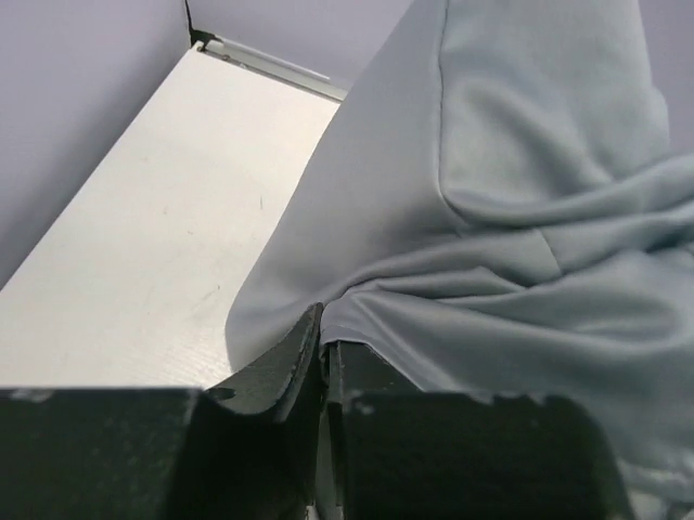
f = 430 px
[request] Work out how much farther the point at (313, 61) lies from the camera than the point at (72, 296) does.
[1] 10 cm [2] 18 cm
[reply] 2
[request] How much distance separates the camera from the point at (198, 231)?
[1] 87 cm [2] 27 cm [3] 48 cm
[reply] 3
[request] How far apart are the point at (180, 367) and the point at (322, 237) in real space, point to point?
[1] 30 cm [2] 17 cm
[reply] 1
